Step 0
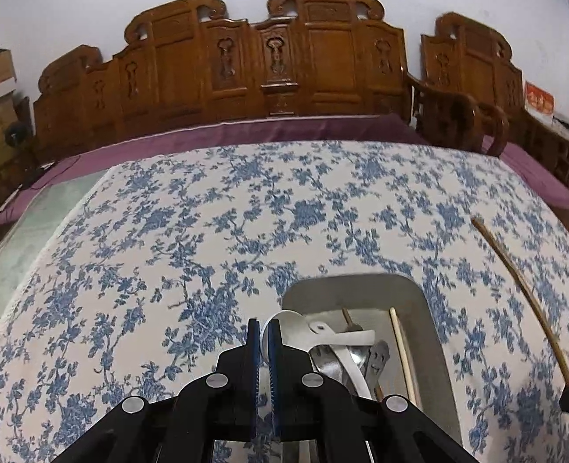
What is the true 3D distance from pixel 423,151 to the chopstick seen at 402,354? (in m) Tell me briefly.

Just about 0.511 metres.

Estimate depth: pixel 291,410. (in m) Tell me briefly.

0.065 metres or so.

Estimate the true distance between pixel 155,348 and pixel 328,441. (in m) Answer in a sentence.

The distance is about 0.235 metres.

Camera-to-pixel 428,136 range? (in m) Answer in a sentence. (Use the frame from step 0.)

I'd estimate 0.887 metres.

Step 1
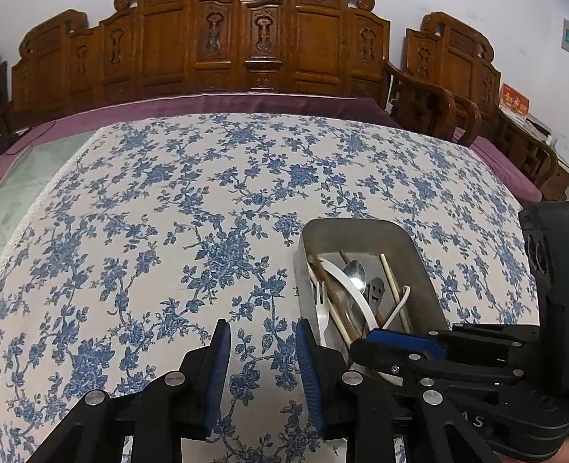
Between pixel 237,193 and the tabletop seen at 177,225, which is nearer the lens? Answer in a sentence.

The tabletop seen at 177,225 is closest.

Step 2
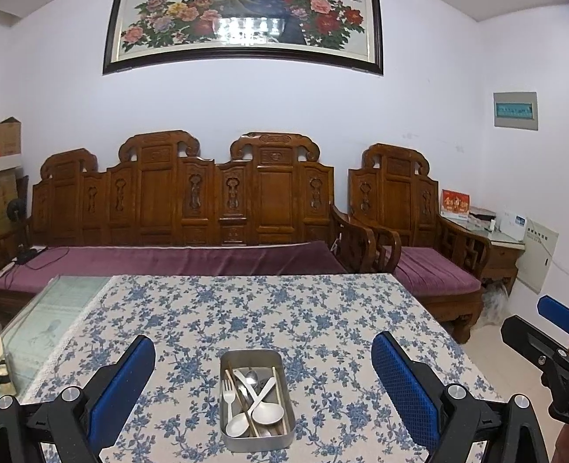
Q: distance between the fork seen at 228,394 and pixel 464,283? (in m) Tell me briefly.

Approximately 1.279 metres.

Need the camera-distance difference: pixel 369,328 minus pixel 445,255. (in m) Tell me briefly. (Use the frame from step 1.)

About -0.106 metres.

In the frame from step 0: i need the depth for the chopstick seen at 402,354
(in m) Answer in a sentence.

That's 0.210 metres.

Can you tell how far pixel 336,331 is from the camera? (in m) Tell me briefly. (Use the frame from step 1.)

Maybe 0.241 metres.

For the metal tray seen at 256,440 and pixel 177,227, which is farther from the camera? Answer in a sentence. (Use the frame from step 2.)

That would be pixel 177,227.

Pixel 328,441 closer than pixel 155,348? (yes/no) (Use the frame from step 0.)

Yes

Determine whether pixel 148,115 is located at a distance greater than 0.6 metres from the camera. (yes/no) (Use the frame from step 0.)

Yes

